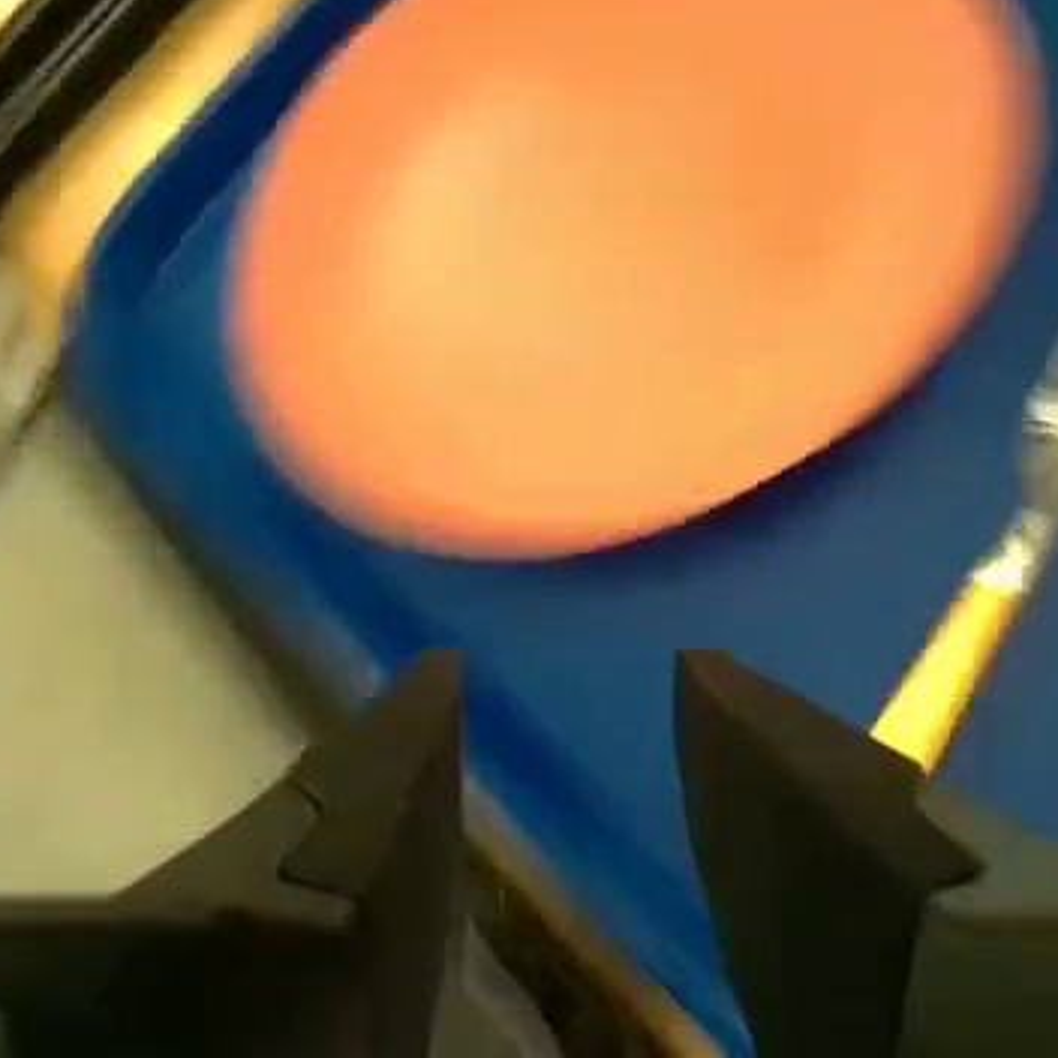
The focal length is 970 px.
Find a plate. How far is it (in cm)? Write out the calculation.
Pixel: (647, 247)
Endpoints: (238, 267), (1002, 267)
Apparent size = 1002 - 238 = 764 px
Real size ≈ 25.6 cm
Depth = focal length × real size / apparent size = 970 × 25.6 / 764 = 32.5 cm
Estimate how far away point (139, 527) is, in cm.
34.6
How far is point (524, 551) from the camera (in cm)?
29.1
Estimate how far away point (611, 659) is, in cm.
27.1
